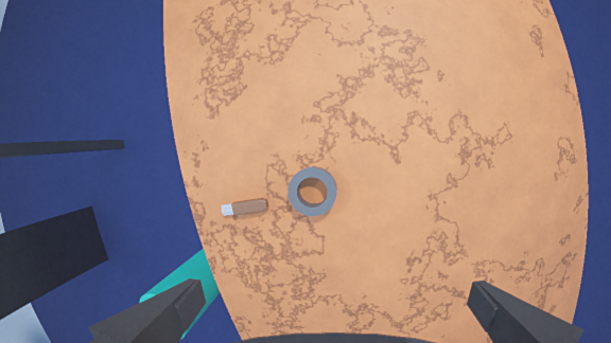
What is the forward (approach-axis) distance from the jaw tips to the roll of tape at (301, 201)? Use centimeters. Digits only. 19.2
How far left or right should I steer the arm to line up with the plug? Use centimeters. left 10.2
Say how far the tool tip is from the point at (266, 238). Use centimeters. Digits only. 23.0
